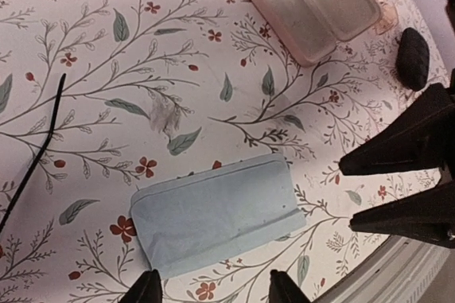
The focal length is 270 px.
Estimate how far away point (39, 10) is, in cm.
17.6
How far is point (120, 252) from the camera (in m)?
0.170
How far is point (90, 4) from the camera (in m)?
0.194
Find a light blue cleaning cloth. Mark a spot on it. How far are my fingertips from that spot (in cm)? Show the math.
Where the fingertips would meet: at (214, 283), depth ≈ 9.4 cm
Light blue cleaning cloth: at (196, 221), depth ≈ 19.0 cm
Forward = object depth − fingertip depth = 19.0 − 9.4 = 9.6 cm
Right of the fingertips ≈ -1.3 cm
Down from the fingertips ≈ 0.2 cm
Straight-line distance = √(forward² + right² + down²) = √(9.6² + (-1.3)² + 0.2²) = 9.7 cm
